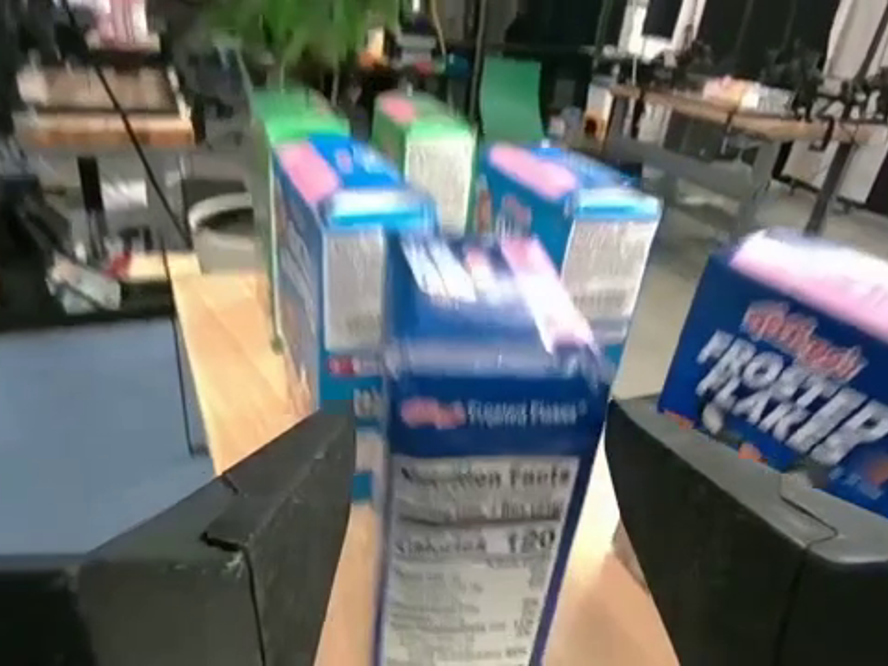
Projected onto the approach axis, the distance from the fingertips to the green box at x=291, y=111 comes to 0.221 m.
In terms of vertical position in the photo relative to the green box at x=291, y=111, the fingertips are further down.
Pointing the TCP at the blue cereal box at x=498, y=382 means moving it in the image up.
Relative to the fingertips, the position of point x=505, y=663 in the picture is lower.
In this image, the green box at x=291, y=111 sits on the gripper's left.
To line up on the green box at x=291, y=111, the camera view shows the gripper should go up.
